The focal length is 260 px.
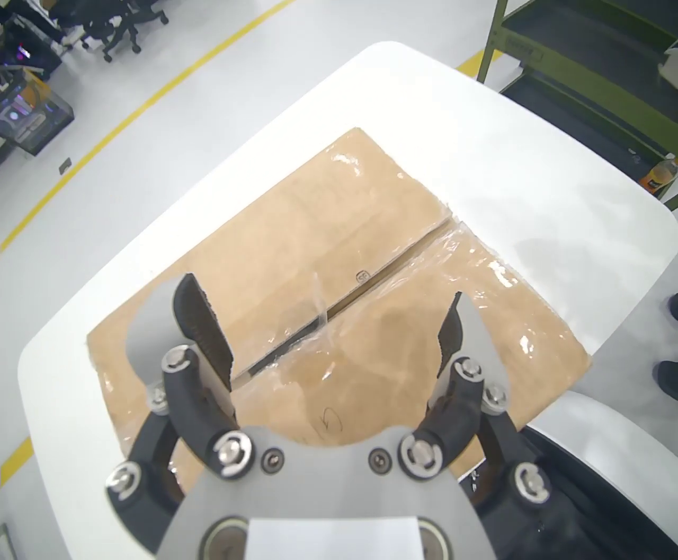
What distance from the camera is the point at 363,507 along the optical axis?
2.00 inches

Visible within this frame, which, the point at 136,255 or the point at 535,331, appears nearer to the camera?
the point at 535,331

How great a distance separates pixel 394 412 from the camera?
15.5 cm

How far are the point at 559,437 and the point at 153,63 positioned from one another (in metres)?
3.006

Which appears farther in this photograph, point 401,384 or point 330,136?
point 330,136

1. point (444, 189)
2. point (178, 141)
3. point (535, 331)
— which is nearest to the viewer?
point (535, 331)

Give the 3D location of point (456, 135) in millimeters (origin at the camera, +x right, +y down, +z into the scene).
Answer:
(197, -228, 382)

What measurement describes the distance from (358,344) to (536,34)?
1.010 meters

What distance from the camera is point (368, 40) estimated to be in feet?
4.625

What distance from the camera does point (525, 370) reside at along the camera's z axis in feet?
0.493

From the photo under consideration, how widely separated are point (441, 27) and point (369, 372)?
200.7 centimetres

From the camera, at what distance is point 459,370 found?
3.25 inches

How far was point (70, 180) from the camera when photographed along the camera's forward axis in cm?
160.2

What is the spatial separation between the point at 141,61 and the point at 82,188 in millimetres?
1204

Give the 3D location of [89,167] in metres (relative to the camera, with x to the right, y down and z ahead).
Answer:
(-1.622, -0.778, 1.594)

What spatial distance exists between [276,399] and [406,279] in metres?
0.122

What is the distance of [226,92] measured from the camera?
1.515m

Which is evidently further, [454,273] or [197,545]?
[454,273]

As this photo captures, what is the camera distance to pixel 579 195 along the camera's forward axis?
1.042ft

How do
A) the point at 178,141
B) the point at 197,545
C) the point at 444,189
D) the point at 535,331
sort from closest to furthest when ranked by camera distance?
the point at 197,545, the point at 535,331, the point at 444,189, the point at 178,141

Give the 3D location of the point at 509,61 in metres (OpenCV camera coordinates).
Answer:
(0.889, -1.095, 1.147)

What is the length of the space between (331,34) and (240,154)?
5.479 ft

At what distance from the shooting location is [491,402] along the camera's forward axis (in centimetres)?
8.0
